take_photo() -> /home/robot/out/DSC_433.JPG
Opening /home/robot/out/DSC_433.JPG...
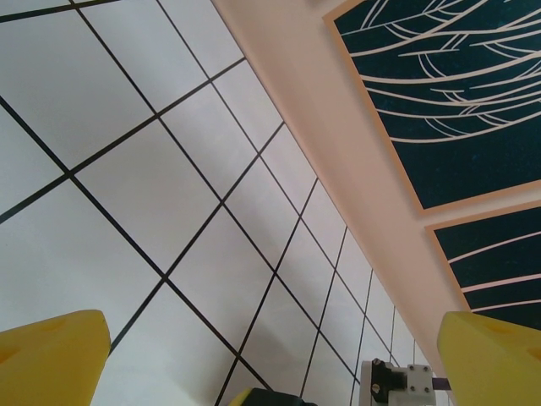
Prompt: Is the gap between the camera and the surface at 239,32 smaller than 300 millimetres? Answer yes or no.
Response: no

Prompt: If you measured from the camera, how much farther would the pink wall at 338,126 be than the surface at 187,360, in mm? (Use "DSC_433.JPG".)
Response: 238

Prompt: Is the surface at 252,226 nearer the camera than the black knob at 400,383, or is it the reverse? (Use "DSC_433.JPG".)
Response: black knob at 400,383

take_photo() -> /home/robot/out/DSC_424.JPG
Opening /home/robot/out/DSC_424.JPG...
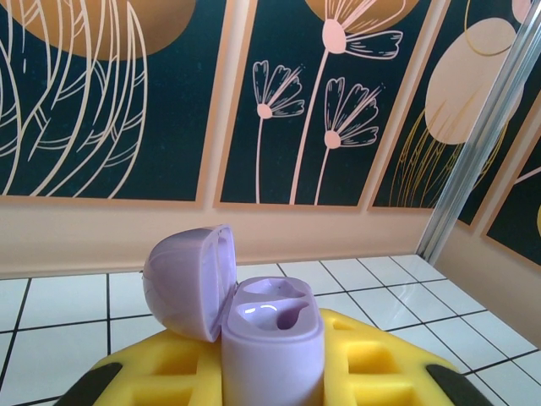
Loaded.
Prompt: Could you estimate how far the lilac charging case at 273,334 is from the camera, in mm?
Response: 60

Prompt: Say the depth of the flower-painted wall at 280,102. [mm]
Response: 541

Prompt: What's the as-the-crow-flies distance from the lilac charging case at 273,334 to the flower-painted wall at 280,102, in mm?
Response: 517

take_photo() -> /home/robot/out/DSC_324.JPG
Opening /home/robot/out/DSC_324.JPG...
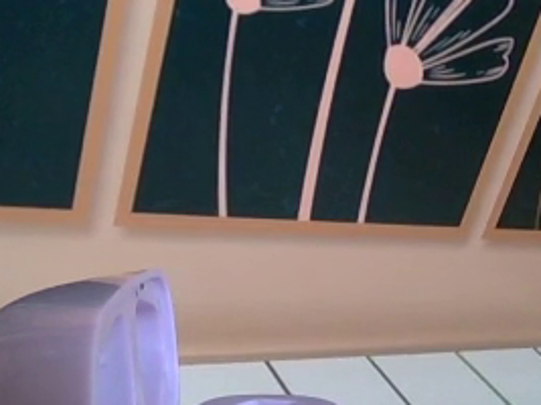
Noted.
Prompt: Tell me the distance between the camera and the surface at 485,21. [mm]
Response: 634

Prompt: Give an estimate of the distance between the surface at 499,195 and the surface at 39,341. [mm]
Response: 702

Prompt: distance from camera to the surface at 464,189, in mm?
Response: 706

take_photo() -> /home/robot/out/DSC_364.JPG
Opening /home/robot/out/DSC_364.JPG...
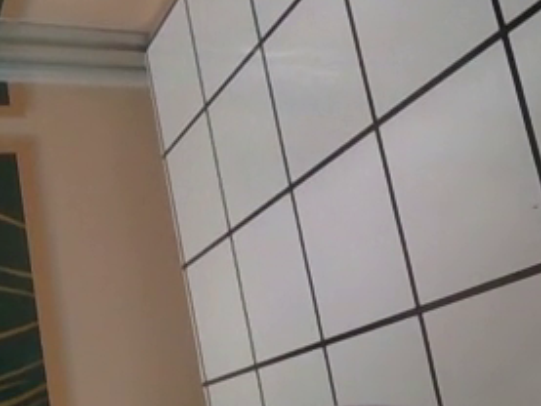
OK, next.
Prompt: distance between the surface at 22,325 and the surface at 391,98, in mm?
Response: 411

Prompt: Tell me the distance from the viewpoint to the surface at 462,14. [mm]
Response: 346

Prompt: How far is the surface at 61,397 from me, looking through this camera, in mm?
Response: 657

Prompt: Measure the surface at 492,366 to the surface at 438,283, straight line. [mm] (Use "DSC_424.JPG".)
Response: 218

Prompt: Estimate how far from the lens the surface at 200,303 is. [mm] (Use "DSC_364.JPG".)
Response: 639

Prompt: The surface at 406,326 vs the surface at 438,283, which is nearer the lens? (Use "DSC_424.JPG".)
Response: surface at 406,326

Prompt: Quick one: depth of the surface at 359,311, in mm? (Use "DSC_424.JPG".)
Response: 575

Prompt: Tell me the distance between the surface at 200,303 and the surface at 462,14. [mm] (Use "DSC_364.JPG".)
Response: 366

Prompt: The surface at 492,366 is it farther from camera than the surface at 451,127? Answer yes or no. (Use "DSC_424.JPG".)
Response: no

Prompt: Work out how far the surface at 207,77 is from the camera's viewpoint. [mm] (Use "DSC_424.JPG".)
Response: 481

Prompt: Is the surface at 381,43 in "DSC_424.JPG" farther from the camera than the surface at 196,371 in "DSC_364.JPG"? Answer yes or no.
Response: no

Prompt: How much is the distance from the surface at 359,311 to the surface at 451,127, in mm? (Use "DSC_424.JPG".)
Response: 454

